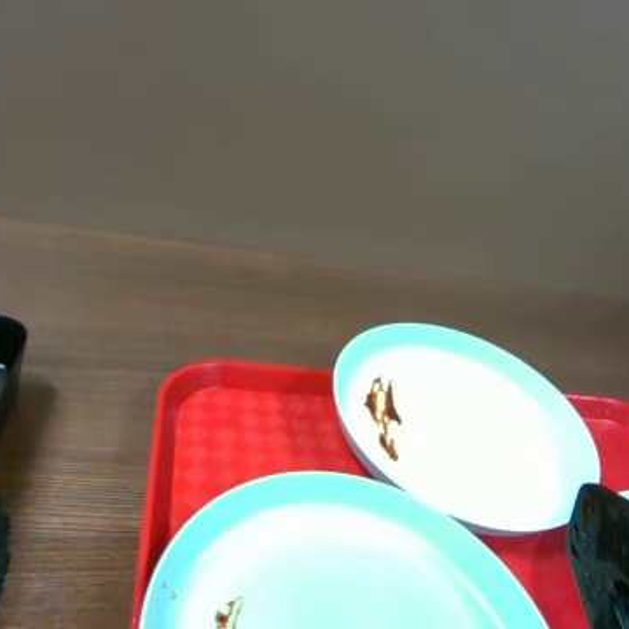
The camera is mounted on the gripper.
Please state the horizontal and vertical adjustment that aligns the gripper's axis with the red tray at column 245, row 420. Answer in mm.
28 to the left and 153 down
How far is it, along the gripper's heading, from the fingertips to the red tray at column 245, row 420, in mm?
234
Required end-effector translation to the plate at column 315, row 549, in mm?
14 to the right, 164 down and 139 forward
